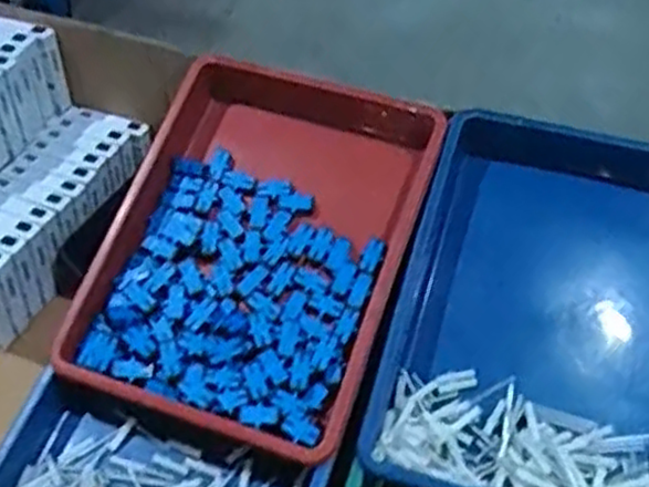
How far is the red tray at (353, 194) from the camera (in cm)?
65.2
